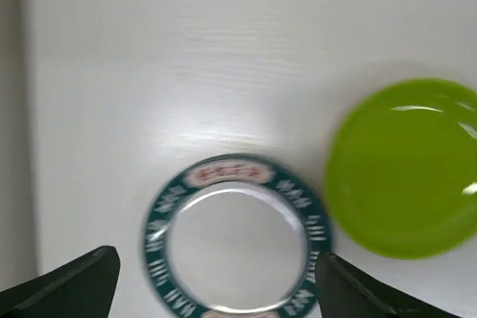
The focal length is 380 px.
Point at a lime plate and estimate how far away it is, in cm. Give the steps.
Pixel: (417, 169)
Edge pixels: (417, 80), (417, 257)
Size in pixels = 257 - 80 = 177 px
Real size ≈ 15.0 cm
Depth = focal length × real size / size in pixels = 380 × 15.0 / 177 = 32.2 cm
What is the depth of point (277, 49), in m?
0.33
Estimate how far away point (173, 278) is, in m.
0.37
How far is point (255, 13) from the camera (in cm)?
33.0
